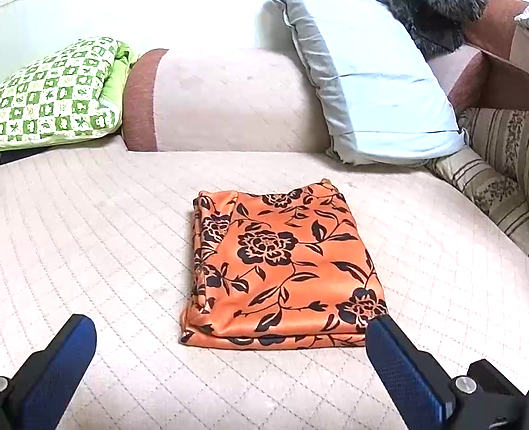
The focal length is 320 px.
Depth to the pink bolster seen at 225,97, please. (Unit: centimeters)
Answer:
70.3 cm
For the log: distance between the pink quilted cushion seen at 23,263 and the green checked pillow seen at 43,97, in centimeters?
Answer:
45.1 cm
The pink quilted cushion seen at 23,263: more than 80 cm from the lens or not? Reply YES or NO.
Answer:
NO
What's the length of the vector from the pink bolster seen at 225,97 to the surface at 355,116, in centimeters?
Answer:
30.2 cm
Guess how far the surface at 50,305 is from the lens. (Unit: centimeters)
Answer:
31.6 cm
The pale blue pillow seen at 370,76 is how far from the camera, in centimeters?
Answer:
61.9 cm
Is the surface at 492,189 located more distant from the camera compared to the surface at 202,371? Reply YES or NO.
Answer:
YES
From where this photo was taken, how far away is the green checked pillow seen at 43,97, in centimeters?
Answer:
58.2 cm
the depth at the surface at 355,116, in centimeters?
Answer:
60.0 cm
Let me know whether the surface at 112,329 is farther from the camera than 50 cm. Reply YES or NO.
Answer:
NO
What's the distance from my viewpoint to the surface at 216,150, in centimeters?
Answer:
73.3 cm
